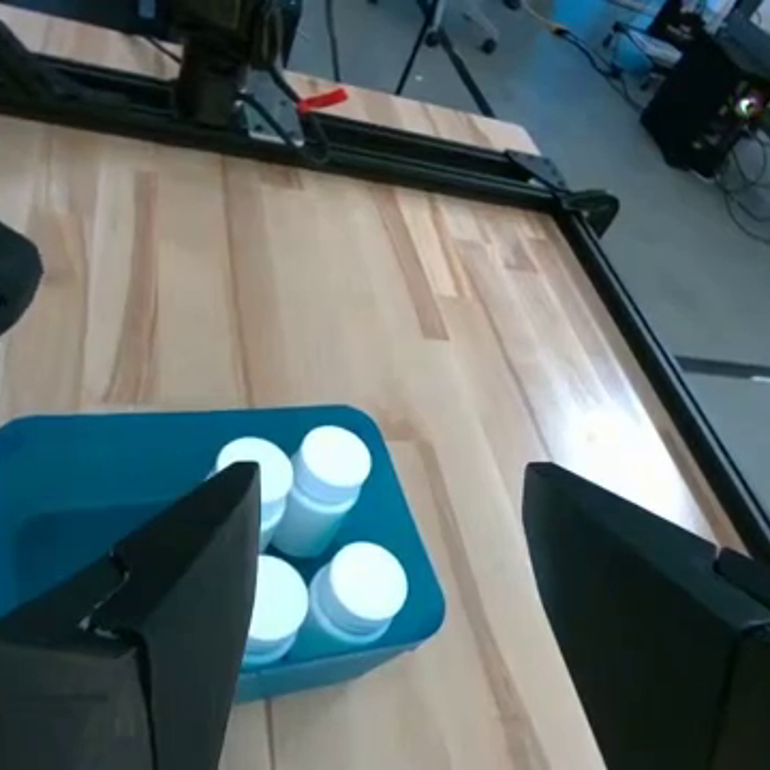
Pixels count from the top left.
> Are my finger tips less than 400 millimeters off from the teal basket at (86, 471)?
Yes
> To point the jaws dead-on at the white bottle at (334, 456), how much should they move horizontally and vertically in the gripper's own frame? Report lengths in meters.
Left: 0.015 meters and down: 0.095 meters
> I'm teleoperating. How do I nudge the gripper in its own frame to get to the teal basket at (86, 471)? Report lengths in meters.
Left: 0.135 meters, down: 0.102 meters and forward: 0.202 meters
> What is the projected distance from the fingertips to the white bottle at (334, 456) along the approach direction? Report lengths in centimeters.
20.5 centimeters
